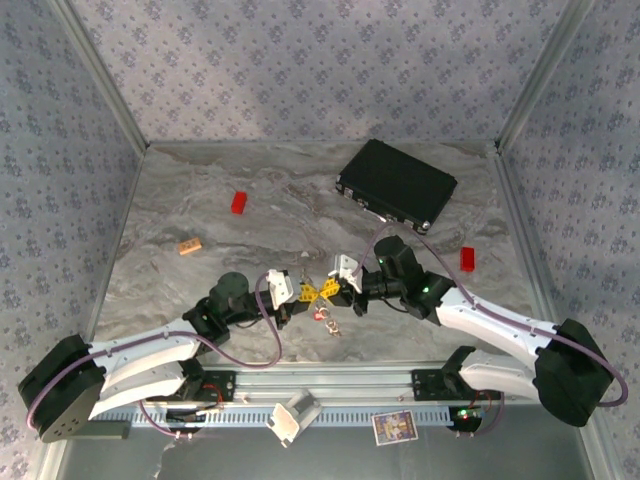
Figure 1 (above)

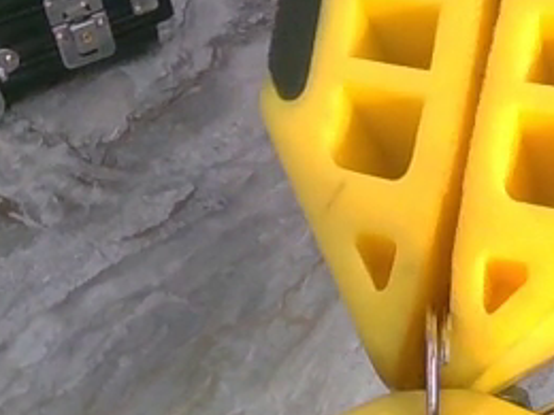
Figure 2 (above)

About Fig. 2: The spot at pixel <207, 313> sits 0.327 m from the camera.
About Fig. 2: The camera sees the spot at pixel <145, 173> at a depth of 0.394 m.
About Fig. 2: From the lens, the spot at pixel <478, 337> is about 0.089 m away.
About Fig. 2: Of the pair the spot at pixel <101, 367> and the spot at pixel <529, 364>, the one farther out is the spot at pixel <101, 367>.
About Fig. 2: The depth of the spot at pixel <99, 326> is 0.330 m.
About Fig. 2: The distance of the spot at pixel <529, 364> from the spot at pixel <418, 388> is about 0.013 m.
